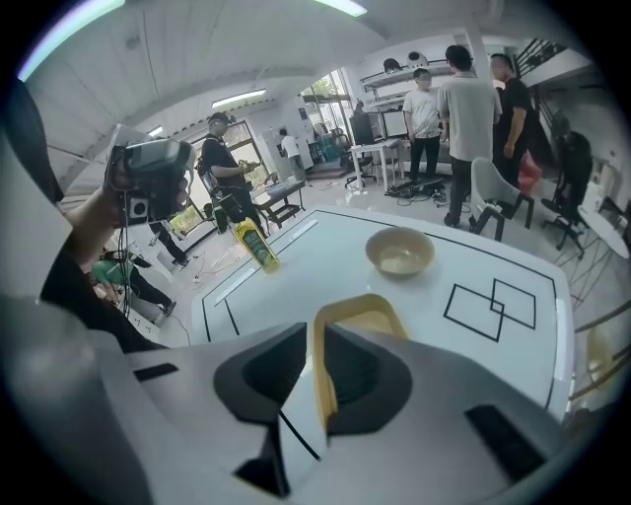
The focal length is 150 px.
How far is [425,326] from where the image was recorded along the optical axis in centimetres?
17.0

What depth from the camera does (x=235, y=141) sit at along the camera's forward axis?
137.09 inches

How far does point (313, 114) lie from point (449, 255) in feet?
19.240

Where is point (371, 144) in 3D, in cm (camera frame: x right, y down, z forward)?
(87.0, -160.6, 191.7)

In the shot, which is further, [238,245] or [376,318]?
[238,245]

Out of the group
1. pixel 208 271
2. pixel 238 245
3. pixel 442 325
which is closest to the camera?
pixel 442 325

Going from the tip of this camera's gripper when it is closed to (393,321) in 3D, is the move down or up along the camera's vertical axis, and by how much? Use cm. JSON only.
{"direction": "down", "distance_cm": 4.1}

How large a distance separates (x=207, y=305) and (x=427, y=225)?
2.032ft

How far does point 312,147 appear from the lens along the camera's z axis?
4465 millimetres

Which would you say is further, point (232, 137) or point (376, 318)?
point (232, 137)

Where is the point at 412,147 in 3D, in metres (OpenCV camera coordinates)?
(1.403, -1.458, 1.648)

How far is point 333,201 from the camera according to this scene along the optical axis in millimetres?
2529

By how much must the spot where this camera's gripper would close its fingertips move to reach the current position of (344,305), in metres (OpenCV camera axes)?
(0.051, 0.029, 0.102)

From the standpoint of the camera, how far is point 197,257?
9.585 ft

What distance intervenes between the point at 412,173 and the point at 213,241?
14.228 ft

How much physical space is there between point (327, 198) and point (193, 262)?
10.498 ft

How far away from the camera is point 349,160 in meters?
2.587

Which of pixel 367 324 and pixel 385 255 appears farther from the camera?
pixel 385 255

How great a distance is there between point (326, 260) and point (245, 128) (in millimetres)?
5157

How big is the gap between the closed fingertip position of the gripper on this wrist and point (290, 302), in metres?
0.193

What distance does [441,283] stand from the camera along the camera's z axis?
0.666 ft

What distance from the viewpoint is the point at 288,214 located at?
1.864 m

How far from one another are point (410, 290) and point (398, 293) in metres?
0.021

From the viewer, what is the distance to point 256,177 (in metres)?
4.102

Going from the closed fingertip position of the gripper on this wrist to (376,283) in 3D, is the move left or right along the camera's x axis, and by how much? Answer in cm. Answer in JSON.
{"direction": "right", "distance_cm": 11.9}

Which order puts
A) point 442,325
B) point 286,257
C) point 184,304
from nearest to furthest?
point 442,325 → point 286,257 → point 184,304

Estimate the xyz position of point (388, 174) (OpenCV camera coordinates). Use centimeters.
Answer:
(142.6, -144.2, 249.2)
